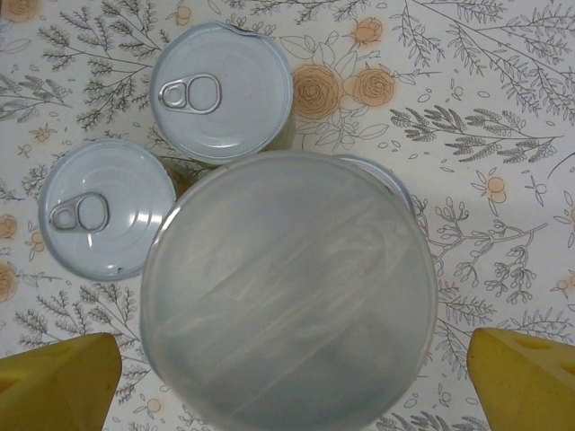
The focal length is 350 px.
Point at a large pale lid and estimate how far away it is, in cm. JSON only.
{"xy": [287, 286], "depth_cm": 8.7}
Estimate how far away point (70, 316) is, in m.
0.240
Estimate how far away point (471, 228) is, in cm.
23.1
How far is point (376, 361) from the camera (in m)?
0.085
